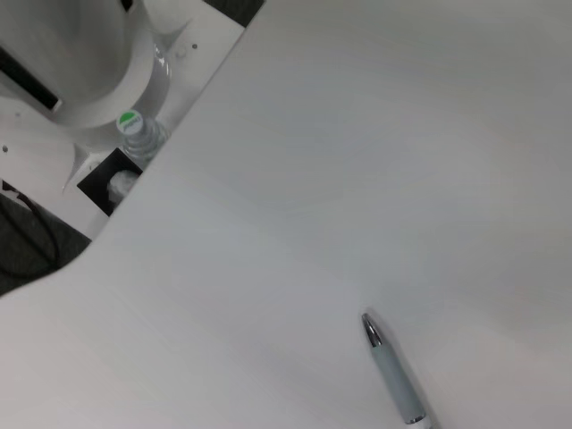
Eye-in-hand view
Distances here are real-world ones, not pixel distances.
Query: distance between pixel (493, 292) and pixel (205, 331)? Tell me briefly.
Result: approx 15.2 cm
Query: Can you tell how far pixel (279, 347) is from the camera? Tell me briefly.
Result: About 27.8 cm from the camera.
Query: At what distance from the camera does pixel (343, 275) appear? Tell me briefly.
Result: 28.4 cm.
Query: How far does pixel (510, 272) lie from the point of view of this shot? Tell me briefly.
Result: Looks like 28.8 cm.
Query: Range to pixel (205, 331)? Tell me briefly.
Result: Looks like 27.8 cm.
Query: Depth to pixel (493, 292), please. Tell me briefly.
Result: That's 28.6 cm.
